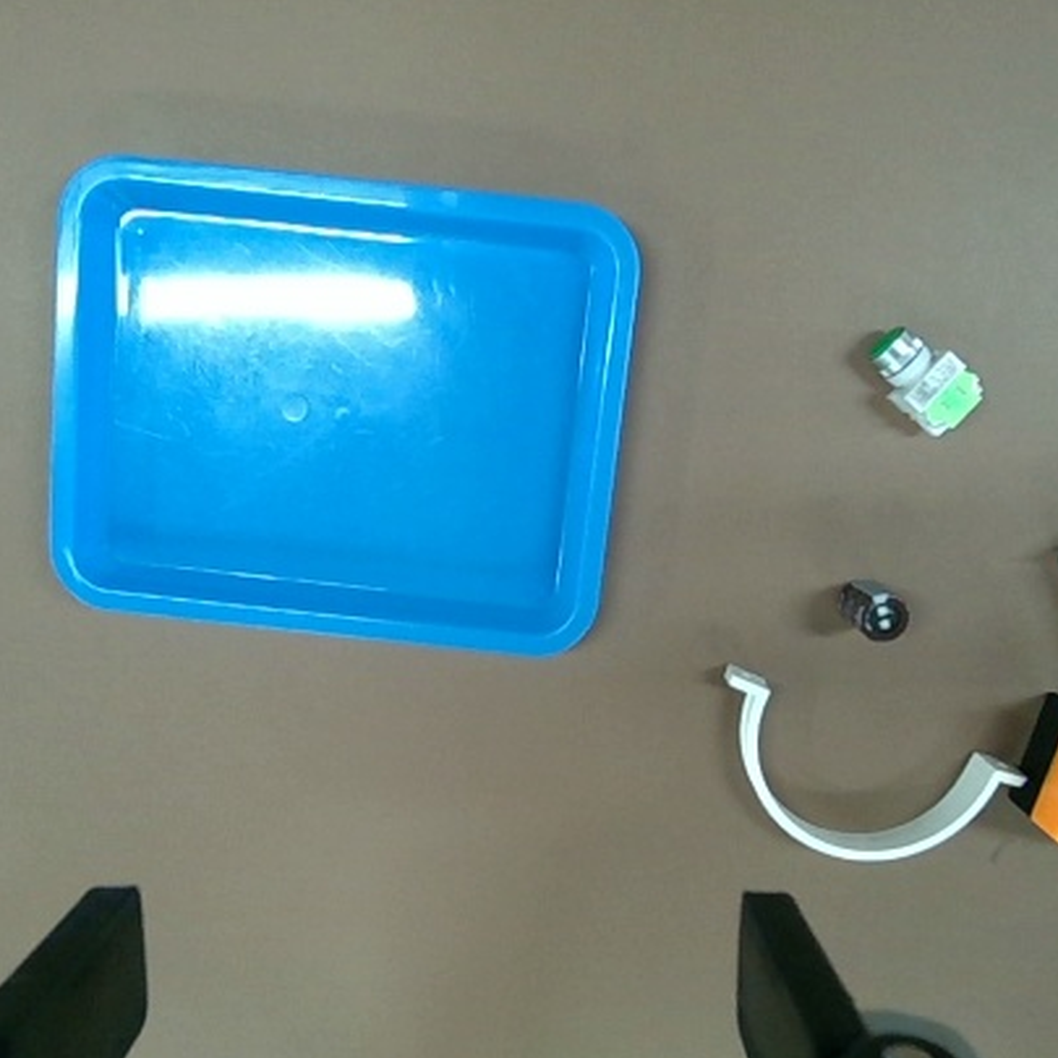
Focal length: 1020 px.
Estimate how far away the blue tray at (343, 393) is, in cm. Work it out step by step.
Real span ≈ 33.0 cm
Opposite edges: (56, 376), (617, 434)
Span in the image = √((617 - 56)² + (434 - 376)²) = 564 px
Distance = focal length × real span / span in the image = 1020 × 33.0 / 564 = 59.7 cm
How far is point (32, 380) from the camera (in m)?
0.62
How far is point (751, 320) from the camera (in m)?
0.60
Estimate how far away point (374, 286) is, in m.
0.60
